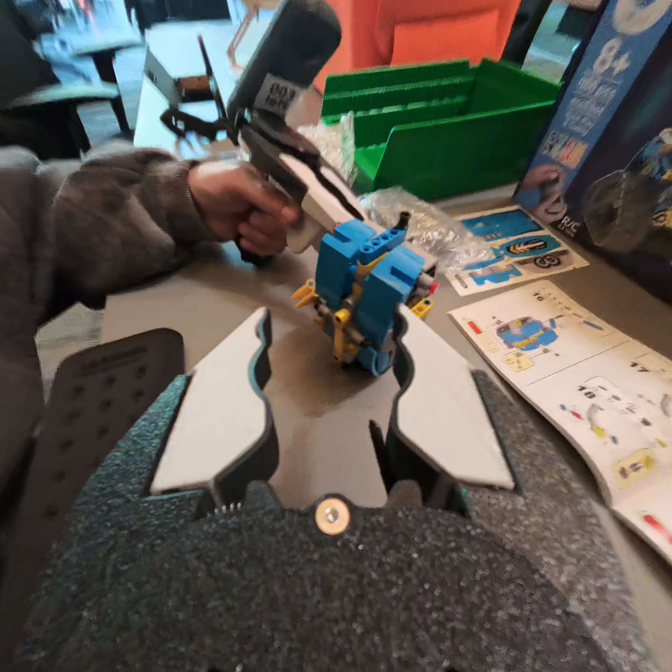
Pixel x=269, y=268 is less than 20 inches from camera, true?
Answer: yes
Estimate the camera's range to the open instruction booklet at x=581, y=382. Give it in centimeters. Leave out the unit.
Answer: 22.7
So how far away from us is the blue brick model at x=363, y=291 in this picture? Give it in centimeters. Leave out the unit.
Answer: 15.9
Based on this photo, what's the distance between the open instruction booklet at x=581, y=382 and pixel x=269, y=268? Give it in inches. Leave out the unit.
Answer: 12.4
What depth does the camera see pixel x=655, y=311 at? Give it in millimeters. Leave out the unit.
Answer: 285
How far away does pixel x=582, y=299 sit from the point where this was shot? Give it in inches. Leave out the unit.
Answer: 11.6
